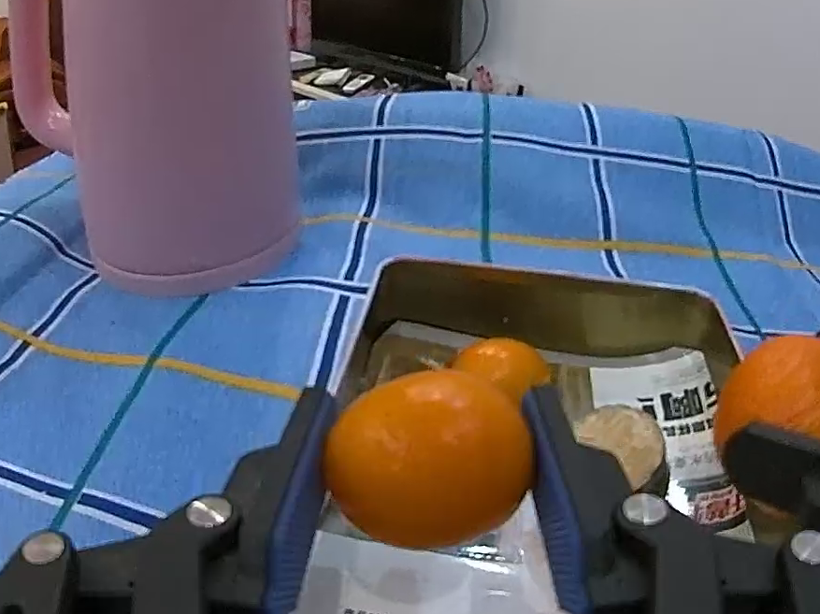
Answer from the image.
Q1. Suppose the pink kettle were placed in the large orange at <425, 457>'s spot. Would it appear larger in the camera image than it does now?
A1. Yes.

Q2. If the pink kettle were nudged toward the picture's centre line, which way would it travel, left or right?
A2. Right.

Q3. Ranked by vertical place in the image, with rank 1 nearest the top edge, which of the pink kettle or the smaller orange at <509, 364> has the lower-numbered rank?
A3. The pink kettle.

Q4. Sweeping the large orange at <425, 457> farther from the pink kettle: fingers go on which side of the large orange at <425, 457>, left or right, in the camera view?
A4. Left.

Q5. Along a one-metre shelf, which could you line up more of, end to end: the pink kettle or the large orange at <425, 457>?
A5. The large orange.

Q6. If y coordinates were measured upward from the bottom edge of the photo, which of the smaller orange at <509, 364> or the pink kettle would have the smaller y?
A6. The smaller orange.

